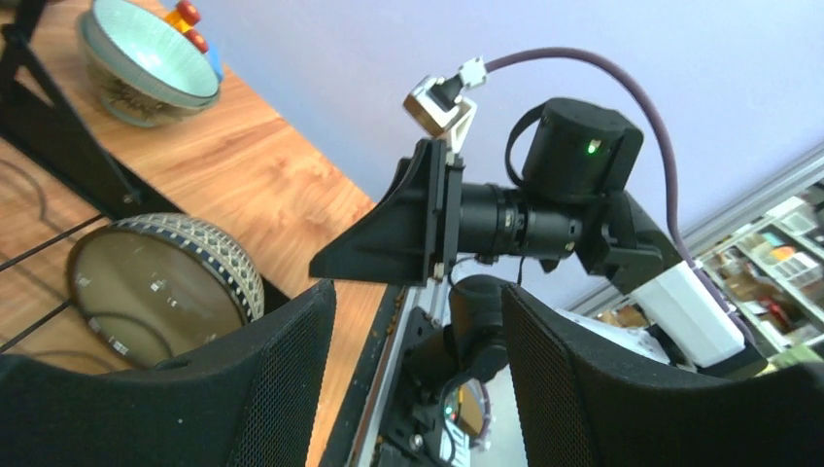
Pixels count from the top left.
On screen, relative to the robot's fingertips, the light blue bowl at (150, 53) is higher.
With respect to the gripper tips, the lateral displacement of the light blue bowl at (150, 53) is 27.0 cm to the left.
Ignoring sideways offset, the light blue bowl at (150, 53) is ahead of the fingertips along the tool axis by 31.3 cm.
